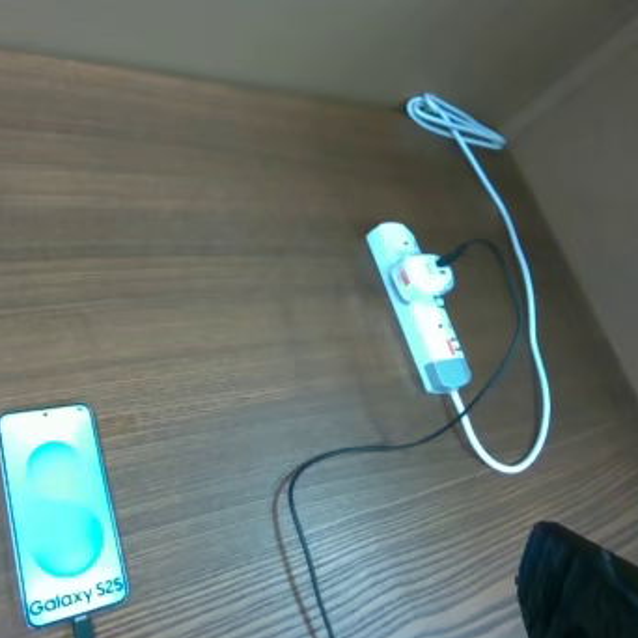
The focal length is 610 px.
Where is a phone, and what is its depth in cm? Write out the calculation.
Pixel: (71, 569)
Endpoints: (39, 408), (78, 613)
Size in the image = sqrt((78 - 39)**2 + (613 - 408)**2) = 209 px
Real size ~ 14.4 cm
Depth = focal length * real size / size in the image = 610 * 14.4 / 209 = 42.0 cm
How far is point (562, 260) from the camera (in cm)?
92.6
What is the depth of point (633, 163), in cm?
84.9
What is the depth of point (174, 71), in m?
0.670
